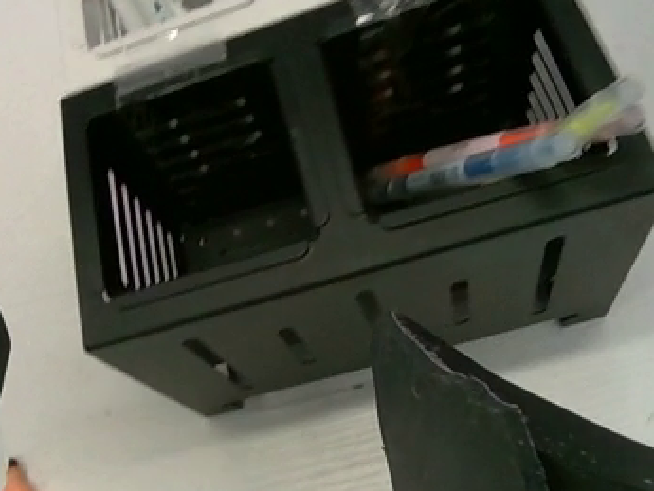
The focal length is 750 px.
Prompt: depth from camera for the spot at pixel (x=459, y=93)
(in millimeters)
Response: 325 mm

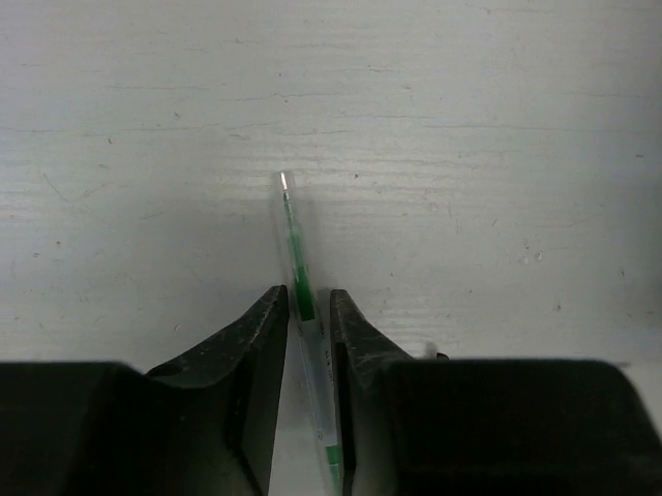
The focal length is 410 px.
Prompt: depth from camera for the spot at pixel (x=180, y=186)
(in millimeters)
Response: 143 mm

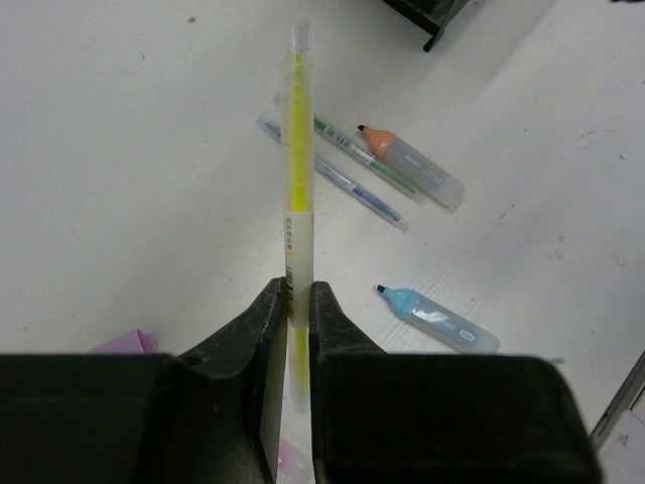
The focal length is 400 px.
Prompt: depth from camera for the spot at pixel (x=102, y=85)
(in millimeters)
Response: 339 mm

